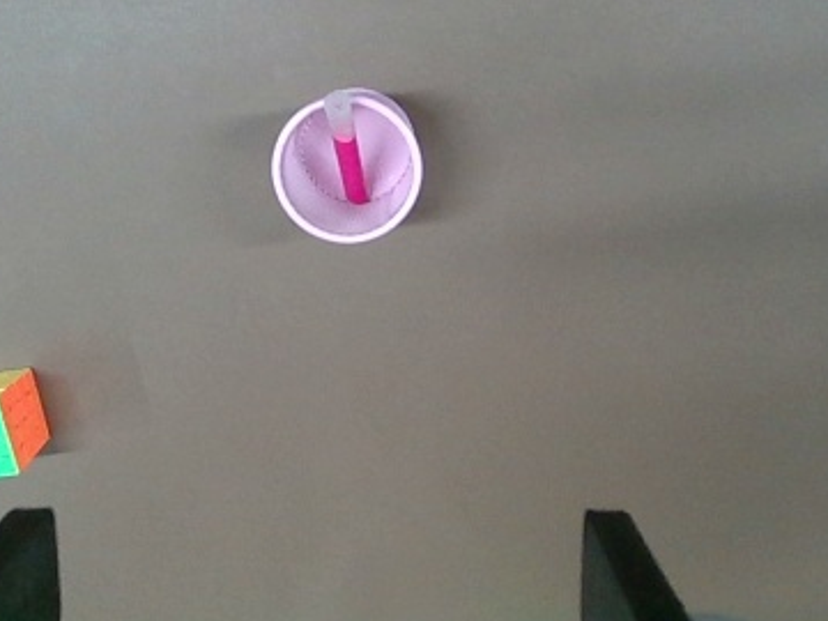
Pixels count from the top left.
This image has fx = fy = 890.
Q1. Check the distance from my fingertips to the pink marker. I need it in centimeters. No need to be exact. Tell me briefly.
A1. 41 centimeters in a straight line.

